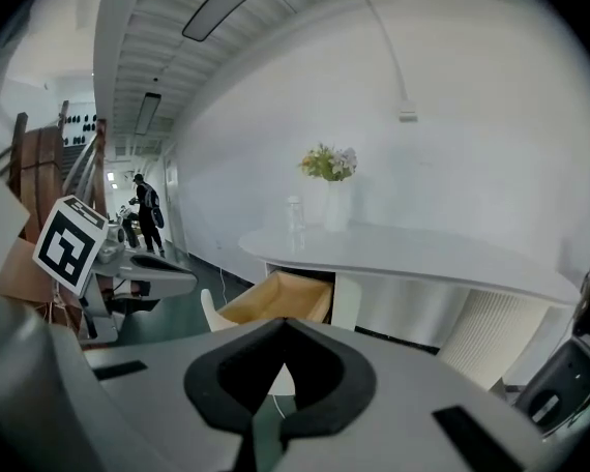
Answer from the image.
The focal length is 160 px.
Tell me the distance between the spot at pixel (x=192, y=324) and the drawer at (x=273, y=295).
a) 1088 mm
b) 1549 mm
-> a
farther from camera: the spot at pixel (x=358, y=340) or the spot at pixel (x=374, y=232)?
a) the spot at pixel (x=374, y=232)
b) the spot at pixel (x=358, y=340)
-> a
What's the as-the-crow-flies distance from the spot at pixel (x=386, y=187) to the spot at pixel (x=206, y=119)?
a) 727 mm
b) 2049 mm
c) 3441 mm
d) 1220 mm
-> b
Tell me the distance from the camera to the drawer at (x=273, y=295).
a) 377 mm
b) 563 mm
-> b
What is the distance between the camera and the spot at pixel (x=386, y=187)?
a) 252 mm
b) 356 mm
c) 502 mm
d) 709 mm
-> d
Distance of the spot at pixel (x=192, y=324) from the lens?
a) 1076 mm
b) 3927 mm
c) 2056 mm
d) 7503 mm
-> a
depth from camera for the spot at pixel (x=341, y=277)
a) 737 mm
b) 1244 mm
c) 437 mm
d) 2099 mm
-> c
